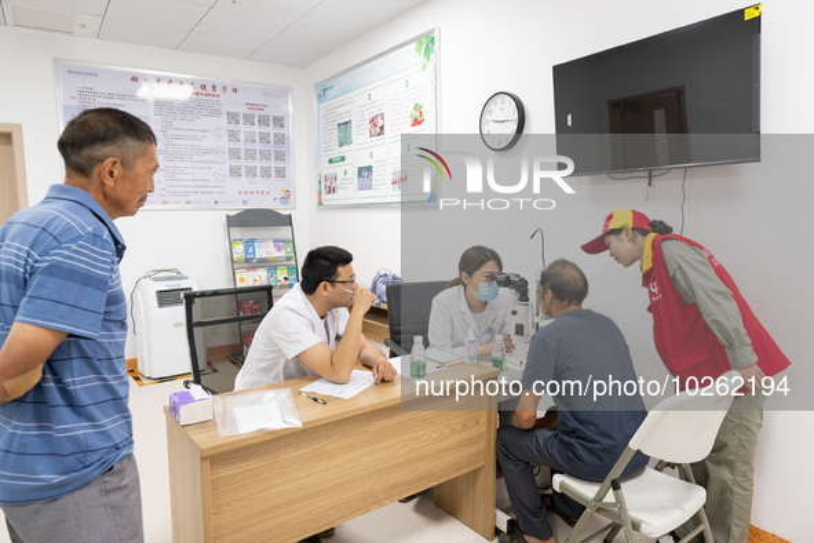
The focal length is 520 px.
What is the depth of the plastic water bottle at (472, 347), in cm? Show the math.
Edge pixels: (471, 328), (471, 363)
Actual size ≈ 16.5 cm
Apparent size = 363 − 328 = 35 px
Distance = focal length × actual size ÷ apparent size = 520 × 16.5 ÷ 35 = 245.1 cm
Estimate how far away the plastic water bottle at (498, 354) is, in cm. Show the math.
Edge pixels: (500, 334), (500, 373)
Actual size ≈ 17.8 cm
Apparent size = 373 − 334 = 39 px
Distance = focal length × actual size ÷ apparent size = 520 × 17.8 ÷ 39 = 237.3 cm
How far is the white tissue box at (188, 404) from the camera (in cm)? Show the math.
Edge pixels: (168, 405), (212, 405)
Actual size ≈ 14.0 cm
Apparent size = 212 − 168 = 44 px
Distance = focal length × actual size ÷ apparent size = 520 × 14.0 ÷ 44 = 165.5 cm
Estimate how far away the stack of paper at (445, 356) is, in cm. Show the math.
Edge pixels: (425, 351), (464, 360)
Actual size ≈ 18.7 cm
Apparent size = √((464 − 425)² + (360 − 351)²) = 40 px
Distance = focal length × actual size ÷ apparent size = 520 × 18.7 ÷ 40 = 243.1 cm
